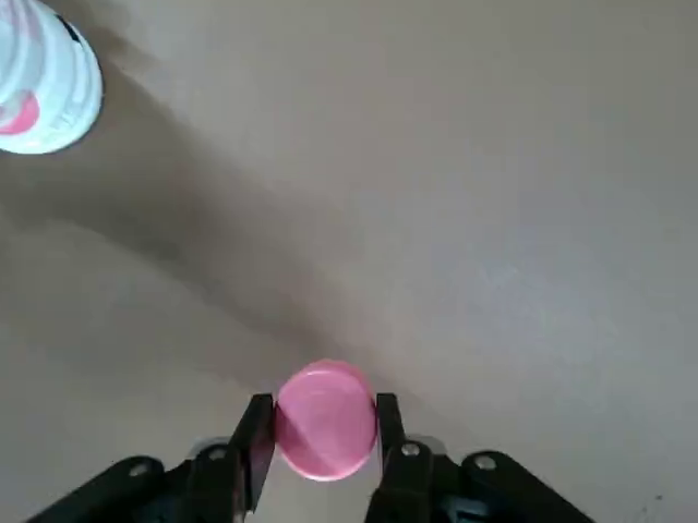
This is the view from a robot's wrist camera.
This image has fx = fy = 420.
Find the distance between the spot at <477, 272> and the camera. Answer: 0.205 meters
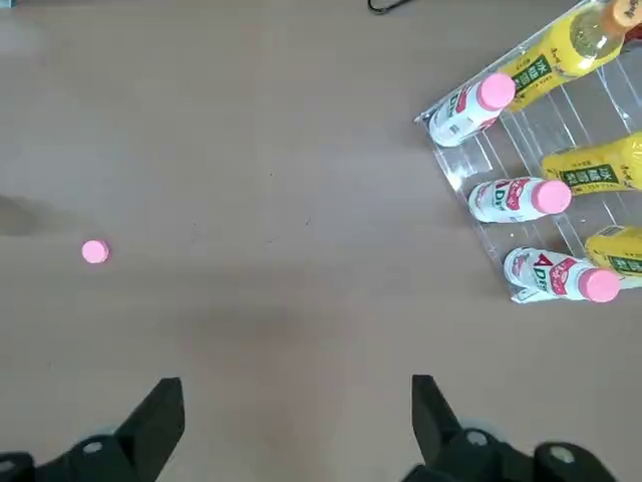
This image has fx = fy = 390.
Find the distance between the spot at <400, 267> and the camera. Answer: 0.656 meters
